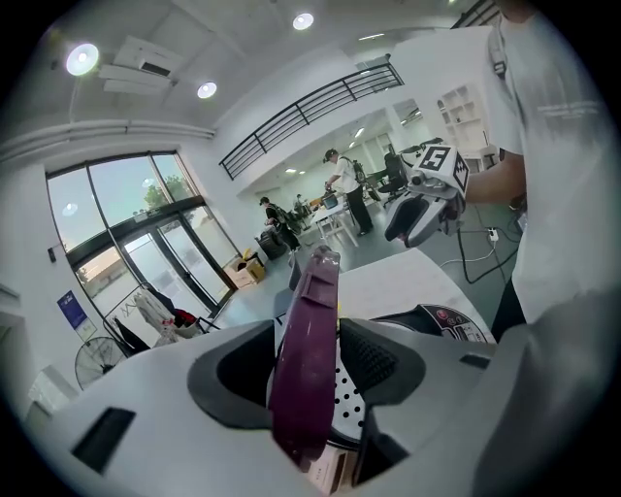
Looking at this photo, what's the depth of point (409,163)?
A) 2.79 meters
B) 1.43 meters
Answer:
A)
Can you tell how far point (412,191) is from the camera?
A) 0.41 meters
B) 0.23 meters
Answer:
B)
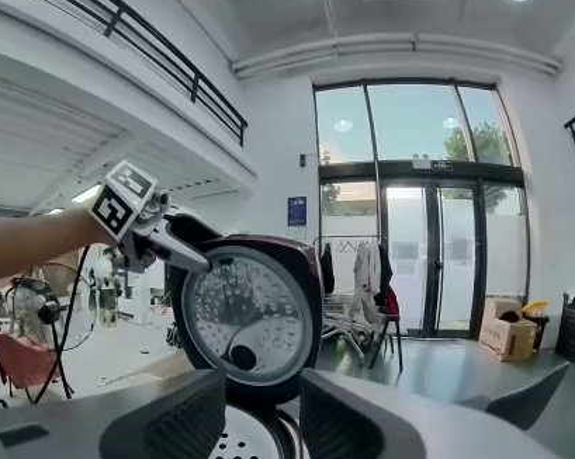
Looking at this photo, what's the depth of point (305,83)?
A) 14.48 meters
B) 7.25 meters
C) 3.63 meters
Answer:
C)
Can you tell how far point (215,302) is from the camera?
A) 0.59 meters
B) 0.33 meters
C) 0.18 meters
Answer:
B)
